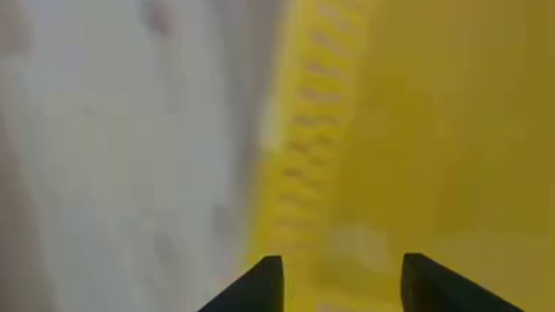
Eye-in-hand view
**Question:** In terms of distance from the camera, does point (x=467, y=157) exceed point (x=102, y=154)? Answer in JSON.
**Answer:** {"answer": false}

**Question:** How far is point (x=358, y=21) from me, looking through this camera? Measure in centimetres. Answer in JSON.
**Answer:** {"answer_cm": 16.2}

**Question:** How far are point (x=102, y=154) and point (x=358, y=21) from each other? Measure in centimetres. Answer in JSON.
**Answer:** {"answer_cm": 10.9}

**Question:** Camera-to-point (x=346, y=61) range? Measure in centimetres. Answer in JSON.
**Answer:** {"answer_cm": 16.4}

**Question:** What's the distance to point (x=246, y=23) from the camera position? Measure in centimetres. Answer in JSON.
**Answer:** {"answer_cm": 17.0}

